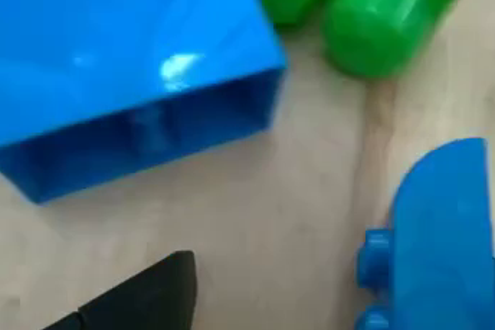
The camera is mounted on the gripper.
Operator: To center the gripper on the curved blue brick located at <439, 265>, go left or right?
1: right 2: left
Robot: 1: right
